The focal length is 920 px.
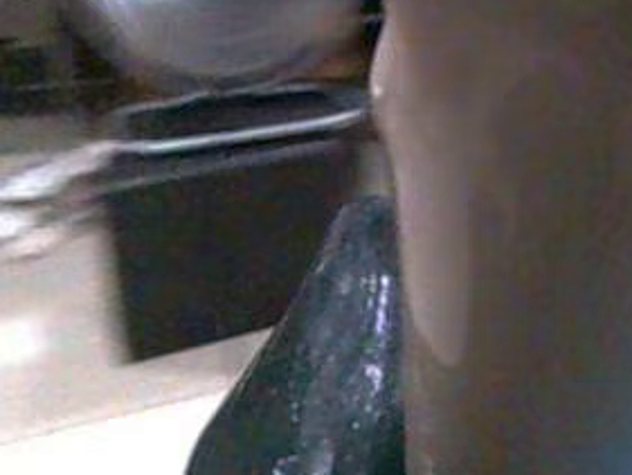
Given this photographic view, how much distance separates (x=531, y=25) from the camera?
1.92 inches

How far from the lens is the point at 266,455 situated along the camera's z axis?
60 millimetres

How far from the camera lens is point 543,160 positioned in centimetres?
5.1

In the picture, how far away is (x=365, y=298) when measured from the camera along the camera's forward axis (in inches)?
2.60

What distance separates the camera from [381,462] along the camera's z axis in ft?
0.19

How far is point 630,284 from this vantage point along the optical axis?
5.1 cm

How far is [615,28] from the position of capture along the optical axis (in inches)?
1.86
